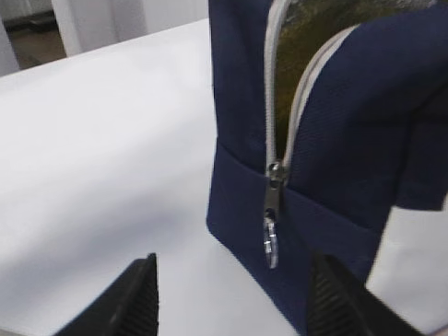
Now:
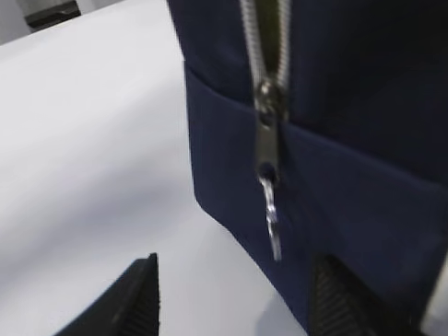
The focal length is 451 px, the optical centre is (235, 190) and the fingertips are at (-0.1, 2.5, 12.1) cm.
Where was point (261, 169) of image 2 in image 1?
[266, 212]
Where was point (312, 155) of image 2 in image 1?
[297, 207]
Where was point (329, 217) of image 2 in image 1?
[304, 244]
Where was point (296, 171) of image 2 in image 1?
[288, 215]
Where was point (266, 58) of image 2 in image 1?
[277, 150]
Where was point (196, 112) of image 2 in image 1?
[222, 171]
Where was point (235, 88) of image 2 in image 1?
[254, 163]
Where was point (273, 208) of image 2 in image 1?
[274, 236]
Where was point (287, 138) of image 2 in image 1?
[285, 196]
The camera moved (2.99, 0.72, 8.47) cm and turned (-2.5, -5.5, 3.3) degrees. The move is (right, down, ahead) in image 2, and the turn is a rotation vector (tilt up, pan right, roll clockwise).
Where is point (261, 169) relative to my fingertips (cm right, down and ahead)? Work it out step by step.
Match in image 1: (266, 212)
Lens distortion: small
Without the rotation = (266, 212) rotated by (2.5, 5.5, -3.3) degrees = (311, 189)
Parallax in x = 311 - 261 = 50 px
Pixels from centre = 311 - 235 = 76 px
Depth = (focal length * move right - pixels from centre * move ahead) / parallax = (451 * 2.99 - 76 * 8.47) / 50 = (1348.49 - 643.72) / 50 = 704.77 / 50 = 14.1 cm
Right of the camera = (x - centre x) * depth / focal length = (261 - 235) * 14.1 / 451 = 0.8 cm
Down from the camera = (y - centre y) * depth / focal length = (169 - 190) * 14.1 / 451 = -0.7 cm
Offset = (right, down, depth) - fingertips = (0.8, -0.7, 14.1) - (-0.1, 2.5, 12.1) = (0.9, -3.2, 2.0) cm
Between the fingers? no
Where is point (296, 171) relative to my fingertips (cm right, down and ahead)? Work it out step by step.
Match in image 1: (288, 215)
Lens distortion: small
Without the rotation = (288, 215) rotated by (2.5, 5.5, -3.3) degrees = (333, 191)
Parallax in x = 333 - 296 = 37 px
Pixels from centre = 333 - 235 = 98 px
Depth = (focal length * move right - pixels from centre * move ahead) / parallax = (451 * 2.99 - 98 * 8.47) / 37 = (1348.49 - 830.06) / 37 = 518.43 / 37 = 14.0 cm
Right of the camera = (x - centre x) * depth / focal length = (296 - 235) * 14.0 / 451 = 1.9 cm
Down from the camera = (y - centre y) * depth / focal length = (171 - 190) * 14.0 / 451 = -0.6 cm
Offset = (right, down, depth) - fingertips = (1.9, -0.6, 14.0) - (-0.1, 2.5, 12.1) = (2.0, -3.1, 1.9) cm
Between the fingers? no
